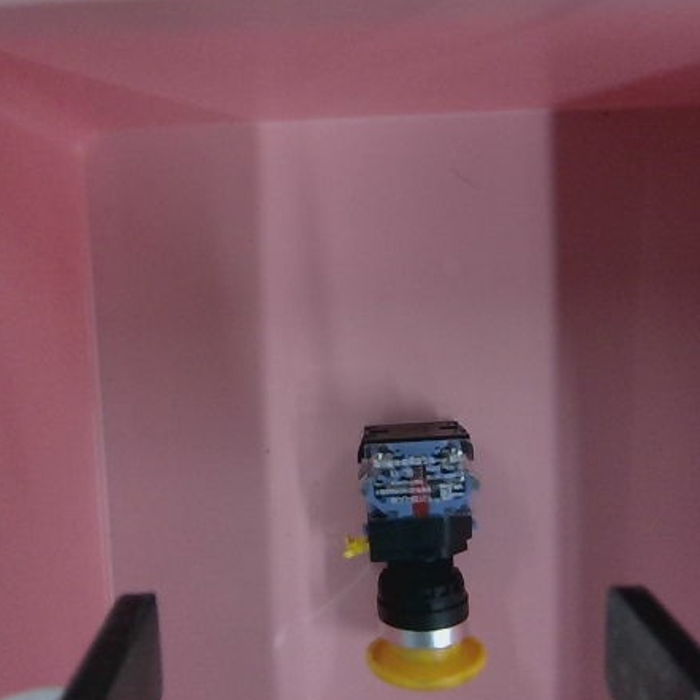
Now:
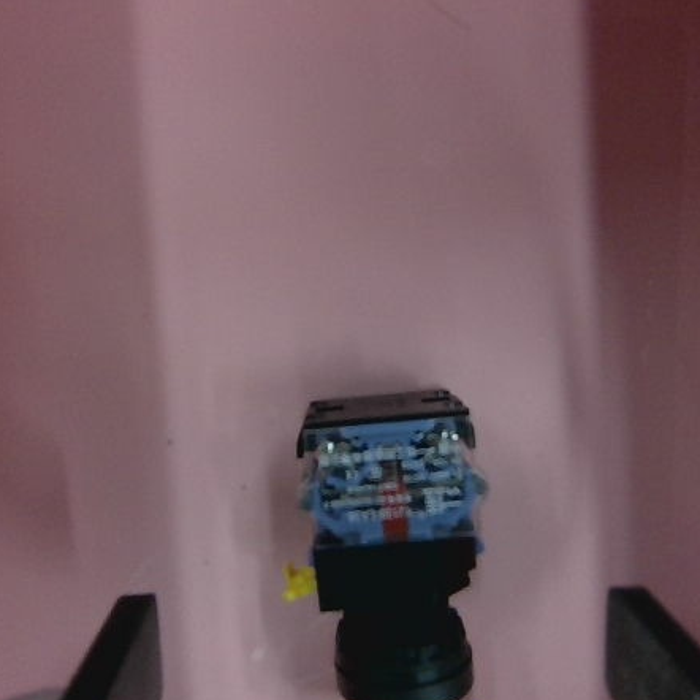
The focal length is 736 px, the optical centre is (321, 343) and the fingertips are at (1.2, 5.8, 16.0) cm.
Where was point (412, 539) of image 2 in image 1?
[431, 516]
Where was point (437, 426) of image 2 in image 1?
[449, 445]
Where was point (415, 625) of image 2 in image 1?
[431, 572]
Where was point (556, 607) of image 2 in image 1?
[529, 570]
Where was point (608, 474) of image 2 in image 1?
[565, 478]
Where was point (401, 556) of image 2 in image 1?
[424, 527]
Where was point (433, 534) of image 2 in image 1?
[444, 513]
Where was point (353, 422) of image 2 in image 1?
[395, 440]
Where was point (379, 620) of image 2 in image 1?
[408, 568]
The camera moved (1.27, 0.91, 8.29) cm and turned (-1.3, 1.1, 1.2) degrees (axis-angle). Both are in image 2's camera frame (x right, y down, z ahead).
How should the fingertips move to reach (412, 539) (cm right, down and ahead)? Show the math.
In image 1: (431, 516)
Lens distortion: small
Corrected for the turn = (431, 516) rotated by (1.3, -1.1, -1.2) degrees = (419, 496)
Parallax in y = 496 - 539 = -43 px
Pixels from centre = 496 - 343 = 153 px
Depth = (focal length · move down - pixels from centre · move ahead) / parallax = (736 · 0.91 - 153 · 8.29) / (-43) = (669.76 - 1268.37) / (-43) = -598.61 / (-43) = 13.9 cm
Right of the camera = (x - centre x) · depth / focal length = (412 - 321) · 13.9 / 736 = 1.7 cm
Down from the camera = (y - centre y) · depth / focal length = (539 - 343) · 13.9 / 736 = 3.7 cm
From the fingertips = (right, down, depth) - fingertips = (1.7, 3.7, 13.9) - (1.2, 5.8, 16.0) = (0.5, -2.1, -2.1) cm
If I closed now, would that point be between the fingertips? no
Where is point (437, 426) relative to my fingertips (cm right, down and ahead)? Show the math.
In image 1: (449, 445)
Lens distortion: small
Corrected for the turn = (449, 445) rotated by (1.3, -1.1, -1.2) degrees = (436, 425)
Parallax in x = 436 - 437 = -1 px, too small to triangulate
Estimated depth ≈ 14.3 cm
Right of the camera = (x - centre x) · depth / focal length = (437 - 321) · 14.3 / 736 = 2.3 cm
Down from the camera = (y - centre y) · depth / focal length = (426 - 343) · 14.3 / 736 = 1.6 cm
From the fingertips = (right, down, depth) - fingertips = (2.3, 1.6, 14.3) - (1.2, 5.8, 16.0) = (1.1, -4.2, -1.7) cm
If I closed now, would that point be between the fingertips? no
